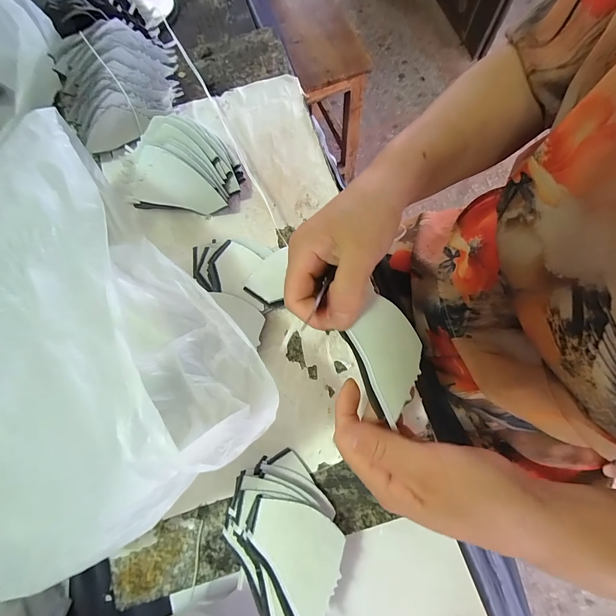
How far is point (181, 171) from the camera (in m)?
0.302
